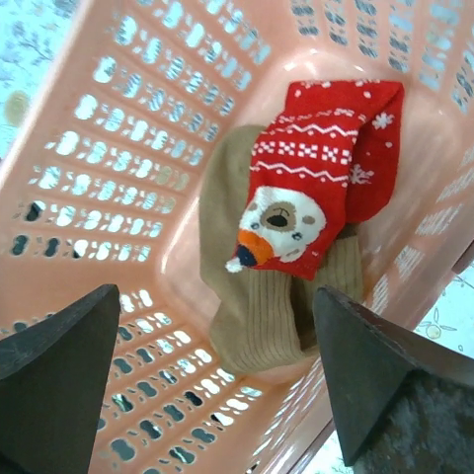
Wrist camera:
Rejecting the object shown higher in the frame, which of the olive-brown sock located at 260,316 or the red sock located at 319,168 would be chosen? -> the olive-brown sock
If the photo were flipped vertically, which side would the pink basket located at 122,178 be on, right or left? -> left
